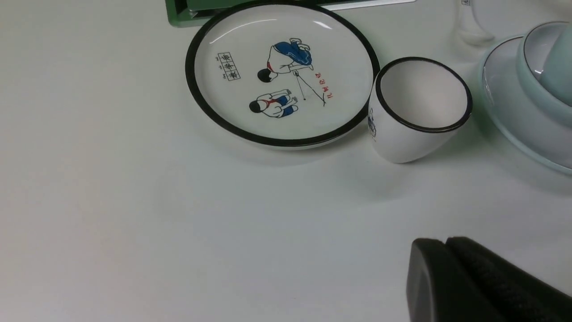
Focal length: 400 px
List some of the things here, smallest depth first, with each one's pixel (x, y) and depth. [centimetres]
- white cup: [417, 104], 35.7 cm
- white plate: [548, 141], 39.5 cm
- white plate: [285, 74], 40.9 cm
- light blue cup: [534, 49], 42.9 cm
- white ceramic spoon: [469, 30], 47.3 cm

